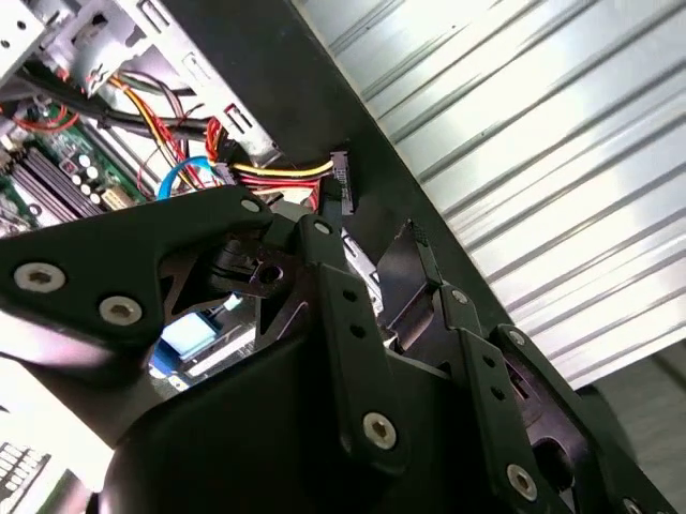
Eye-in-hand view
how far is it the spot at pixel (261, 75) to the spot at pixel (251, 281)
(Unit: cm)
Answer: 8.3 cm
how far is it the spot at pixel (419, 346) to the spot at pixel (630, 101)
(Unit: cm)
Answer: 31.7 cm
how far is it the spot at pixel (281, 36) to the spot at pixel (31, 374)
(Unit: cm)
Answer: 12.8 cm
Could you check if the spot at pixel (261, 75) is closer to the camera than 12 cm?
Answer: no
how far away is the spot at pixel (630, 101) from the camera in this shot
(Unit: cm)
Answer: 32.0 cm
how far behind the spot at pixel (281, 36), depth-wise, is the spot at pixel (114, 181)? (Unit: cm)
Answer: 18.3 cm
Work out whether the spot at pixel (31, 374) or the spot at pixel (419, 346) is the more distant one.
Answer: the spot at pixel (419, 346)
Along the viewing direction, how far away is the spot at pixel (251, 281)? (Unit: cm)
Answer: 10.8 cm
